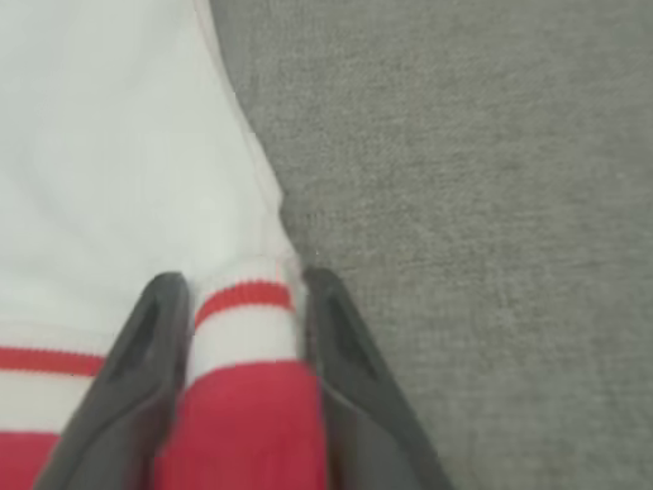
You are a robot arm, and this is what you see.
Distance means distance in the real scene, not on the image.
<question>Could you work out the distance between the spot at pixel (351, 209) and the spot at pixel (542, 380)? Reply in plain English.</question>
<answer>Straight line: 3.7 centimetres.</answer>
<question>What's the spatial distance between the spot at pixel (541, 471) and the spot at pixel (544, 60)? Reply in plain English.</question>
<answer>Around 7.1 centimetres, point to point.</answer>
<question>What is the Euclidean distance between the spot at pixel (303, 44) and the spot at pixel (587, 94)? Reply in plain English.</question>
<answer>Around 5.2 centimetres.</answer>
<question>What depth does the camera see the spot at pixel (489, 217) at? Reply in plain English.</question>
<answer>Maybe 10.2 centimetres.</answer>
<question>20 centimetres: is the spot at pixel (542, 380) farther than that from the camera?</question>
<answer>nope</answer>
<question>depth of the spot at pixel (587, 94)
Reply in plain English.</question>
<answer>About 11.3 centimetres from the camera.</answer>
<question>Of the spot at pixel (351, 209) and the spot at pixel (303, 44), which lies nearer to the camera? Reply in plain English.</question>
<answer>The spot at pixel (351, 209) is nearer.</answer>
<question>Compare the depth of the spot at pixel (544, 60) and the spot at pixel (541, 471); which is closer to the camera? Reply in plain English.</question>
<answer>The spot at pixel (541, 471) sits closer.</answer>
